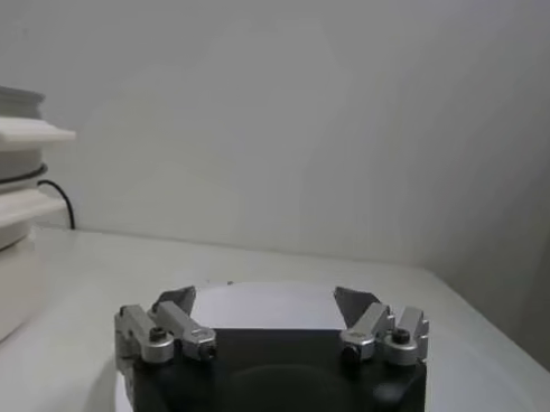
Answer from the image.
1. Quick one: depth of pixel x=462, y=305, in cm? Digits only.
53
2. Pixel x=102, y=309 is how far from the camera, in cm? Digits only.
39
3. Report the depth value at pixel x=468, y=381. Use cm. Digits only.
33
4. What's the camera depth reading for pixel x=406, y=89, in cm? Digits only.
60
